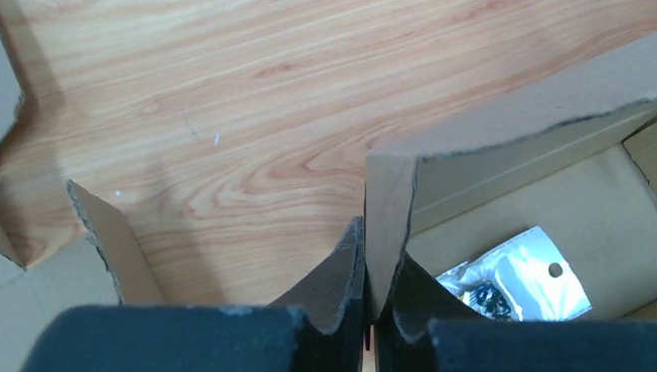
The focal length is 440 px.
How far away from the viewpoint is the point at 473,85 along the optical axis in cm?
26.7

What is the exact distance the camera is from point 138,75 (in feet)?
0.94

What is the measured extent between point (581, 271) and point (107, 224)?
0.813ft

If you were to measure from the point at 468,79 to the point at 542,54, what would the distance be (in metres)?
0.05

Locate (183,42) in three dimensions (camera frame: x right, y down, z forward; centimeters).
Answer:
(-9.4, -9.4, 29.2)

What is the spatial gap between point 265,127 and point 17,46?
6.86 inches

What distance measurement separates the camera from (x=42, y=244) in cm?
26.4

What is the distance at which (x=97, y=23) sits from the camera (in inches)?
11.85

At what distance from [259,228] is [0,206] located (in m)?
0.15

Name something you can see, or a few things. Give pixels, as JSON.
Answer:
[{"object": "clear plastic packet", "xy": [513, 279]}]

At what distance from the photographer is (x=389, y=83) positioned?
0.893ft

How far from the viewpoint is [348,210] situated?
10.00 inches

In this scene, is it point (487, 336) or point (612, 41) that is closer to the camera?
point (487, 336)

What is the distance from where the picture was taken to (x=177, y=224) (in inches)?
10.25

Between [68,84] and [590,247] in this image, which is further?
[68,84]

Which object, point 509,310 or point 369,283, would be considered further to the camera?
point 509,310

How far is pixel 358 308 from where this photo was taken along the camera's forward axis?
0.08 meters

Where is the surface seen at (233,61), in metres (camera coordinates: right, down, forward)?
(-0.060, -0.080, 0.285)
